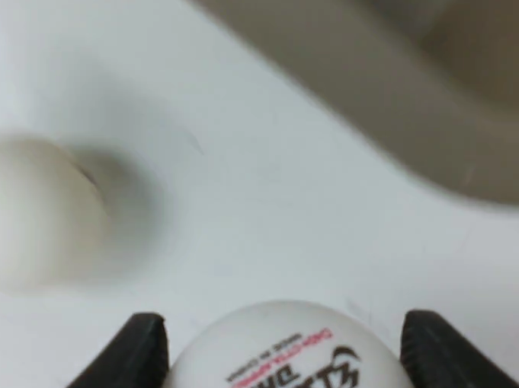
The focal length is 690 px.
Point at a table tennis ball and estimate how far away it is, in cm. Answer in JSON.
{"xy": [286, 380], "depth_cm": 9.2}
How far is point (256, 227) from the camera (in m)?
0.19
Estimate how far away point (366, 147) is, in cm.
19.0
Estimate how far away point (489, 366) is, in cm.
9.5
